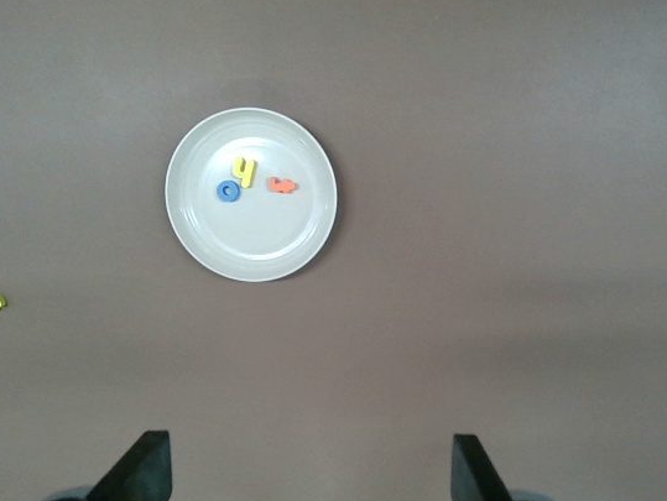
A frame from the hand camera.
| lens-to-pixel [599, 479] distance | 61 centimetres. |
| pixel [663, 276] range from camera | 56 centimetres. |
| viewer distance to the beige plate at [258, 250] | 59 centimetres. |
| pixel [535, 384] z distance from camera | 59 centimetres. |
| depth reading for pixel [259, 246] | 58 centimetres. |
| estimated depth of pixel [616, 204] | 55 centimetres. |
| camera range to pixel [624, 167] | 54 centimetres. |
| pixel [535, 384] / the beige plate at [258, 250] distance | 39 centimetres. |
